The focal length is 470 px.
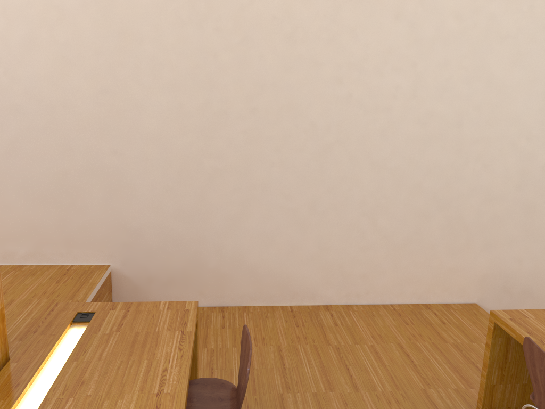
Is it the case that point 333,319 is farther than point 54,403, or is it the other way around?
point 333,319

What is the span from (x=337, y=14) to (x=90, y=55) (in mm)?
1858

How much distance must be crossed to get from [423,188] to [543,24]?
1579 millimetres

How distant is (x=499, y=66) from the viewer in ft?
12.4

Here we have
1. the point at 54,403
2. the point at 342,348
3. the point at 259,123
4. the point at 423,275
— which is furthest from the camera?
the point at 423,275

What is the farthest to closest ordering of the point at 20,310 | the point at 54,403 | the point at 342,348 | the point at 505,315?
the point at 342,348 > the point at 20,310 > the point at 505,315 > the point at 54,403

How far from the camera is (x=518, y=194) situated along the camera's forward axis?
4034 mm

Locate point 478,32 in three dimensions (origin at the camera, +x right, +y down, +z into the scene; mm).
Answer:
(1617, -1350, 3701)

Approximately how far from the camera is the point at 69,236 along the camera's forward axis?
12.2 feet

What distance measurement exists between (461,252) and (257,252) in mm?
1780

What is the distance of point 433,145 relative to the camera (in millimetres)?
3866

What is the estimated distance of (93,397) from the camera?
5.80ft

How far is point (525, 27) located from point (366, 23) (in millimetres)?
1280

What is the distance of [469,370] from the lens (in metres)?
3.13

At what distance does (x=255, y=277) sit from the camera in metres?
3.96

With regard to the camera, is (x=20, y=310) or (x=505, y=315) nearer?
(x=505, y=315)

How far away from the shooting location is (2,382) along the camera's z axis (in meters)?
1.84

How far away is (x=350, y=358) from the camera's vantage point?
10.6 feet

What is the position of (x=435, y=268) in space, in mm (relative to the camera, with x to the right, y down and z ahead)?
(1420, 554, 4109)

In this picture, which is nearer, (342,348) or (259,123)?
(342,348)

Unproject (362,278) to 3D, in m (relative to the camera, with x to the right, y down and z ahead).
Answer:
(0.77, 0.63, 4.06)

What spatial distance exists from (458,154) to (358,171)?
0.85 m

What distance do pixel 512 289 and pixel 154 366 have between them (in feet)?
11.4
